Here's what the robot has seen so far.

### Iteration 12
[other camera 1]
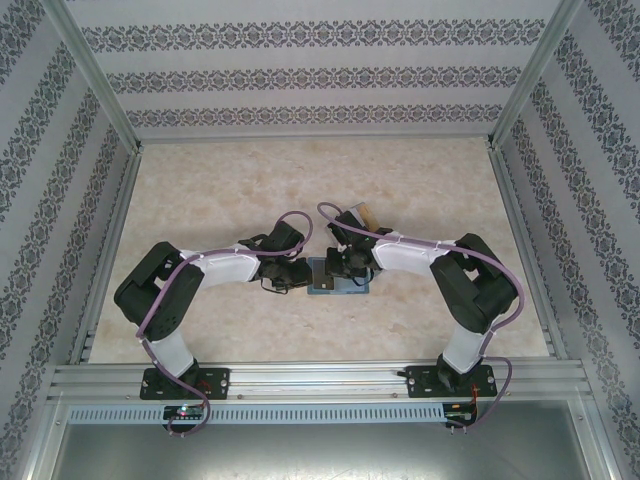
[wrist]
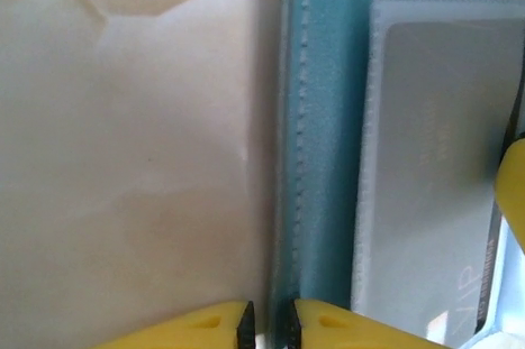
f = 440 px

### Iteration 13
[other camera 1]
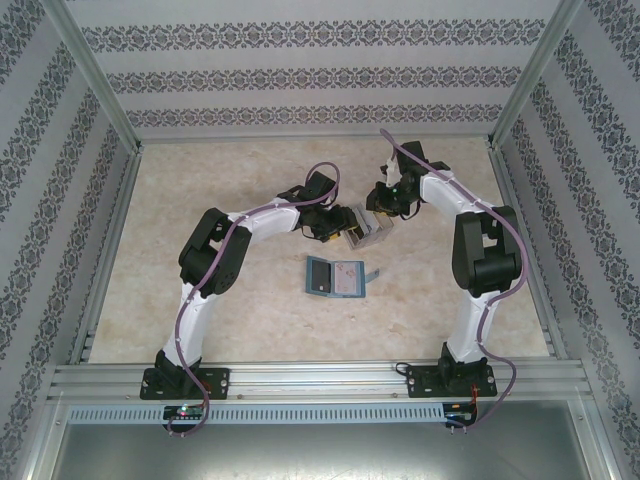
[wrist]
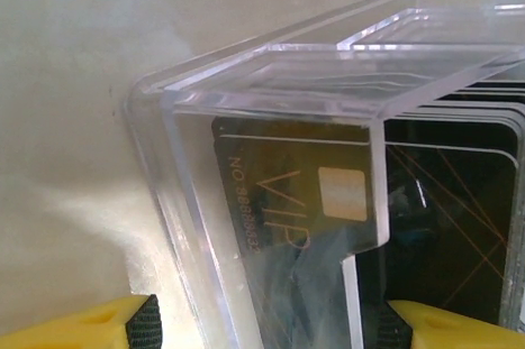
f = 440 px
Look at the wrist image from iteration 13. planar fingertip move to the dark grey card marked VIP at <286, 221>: right by 0.1 inches, up by 1.0 inches
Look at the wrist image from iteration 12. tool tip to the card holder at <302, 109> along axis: 0.3 inches
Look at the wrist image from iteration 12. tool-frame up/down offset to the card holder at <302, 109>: up by 1.7 inches
